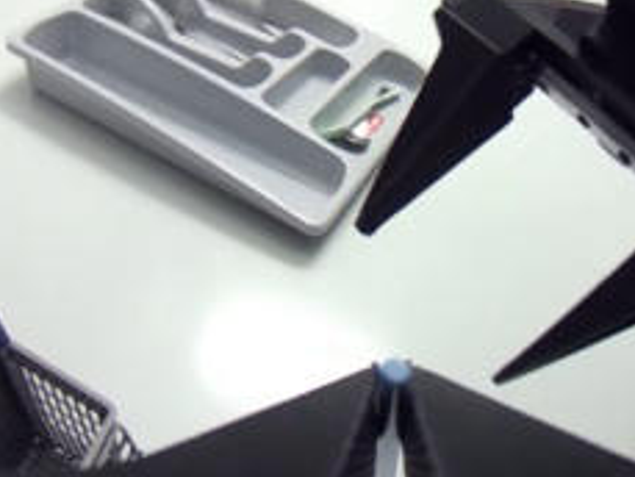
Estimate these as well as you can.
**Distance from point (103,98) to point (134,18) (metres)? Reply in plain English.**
Best guess: 0.175 metres.

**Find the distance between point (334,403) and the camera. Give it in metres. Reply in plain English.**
Approximately 0.082 metres.

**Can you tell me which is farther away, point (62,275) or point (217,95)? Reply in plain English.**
Looks like point (217,95).

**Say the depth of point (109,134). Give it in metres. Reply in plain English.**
It's about 0.551 metres away.

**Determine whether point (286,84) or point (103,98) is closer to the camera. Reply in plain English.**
Looks like point (103,98).

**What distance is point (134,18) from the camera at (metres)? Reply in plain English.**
0.631 metres.

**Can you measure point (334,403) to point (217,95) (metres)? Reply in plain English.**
Roughly 0.503 metres.

